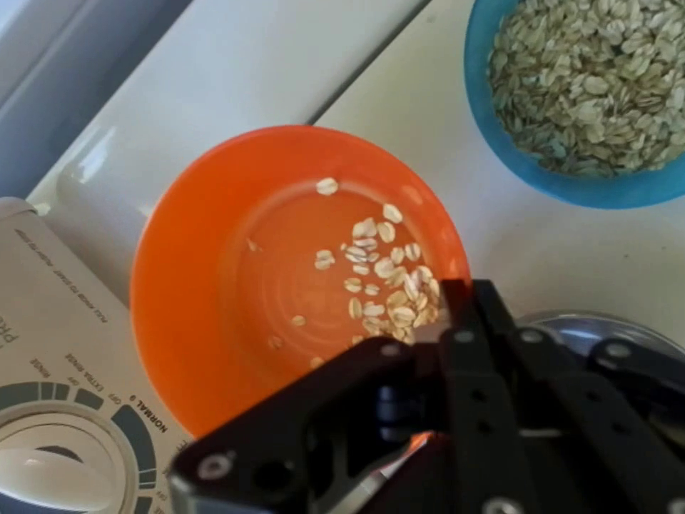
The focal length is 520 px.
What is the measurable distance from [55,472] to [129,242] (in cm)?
13.7

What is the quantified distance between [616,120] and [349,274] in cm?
13.5

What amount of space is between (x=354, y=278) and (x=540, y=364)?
0.315ft

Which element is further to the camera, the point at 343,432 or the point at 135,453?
the point at 135,453

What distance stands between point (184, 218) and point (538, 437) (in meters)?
0.140

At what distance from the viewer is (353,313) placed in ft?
0.659

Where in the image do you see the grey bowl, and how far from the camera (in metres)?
(586, 331), 0.237 metres

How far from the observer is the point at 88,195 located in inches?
11.87

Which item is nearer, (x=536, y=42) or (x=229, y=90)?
(x=536, y=42)

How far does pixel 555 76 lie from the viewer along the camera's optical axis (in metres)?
0.228

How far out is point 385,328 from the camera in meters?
0.199

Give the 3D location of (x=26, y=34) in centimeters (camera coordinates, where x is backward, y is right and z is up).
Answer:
(-30.7, -17.9, 12.6)

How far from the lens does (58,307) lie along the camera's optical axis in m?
0.257

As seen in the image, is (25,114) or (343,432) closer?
(343,432)

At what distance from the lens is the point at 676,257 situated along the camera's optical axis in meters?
0.243

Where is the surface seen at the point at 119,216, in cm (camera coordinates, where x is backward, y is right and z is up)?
(-30.0, -12.5, 2.3)

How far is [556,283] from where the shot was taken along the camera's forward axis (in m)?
0.256

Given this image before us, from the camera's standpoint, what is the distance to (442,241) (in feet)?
0.560

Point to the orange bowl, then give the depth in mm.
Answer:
[193,285], 200 mm
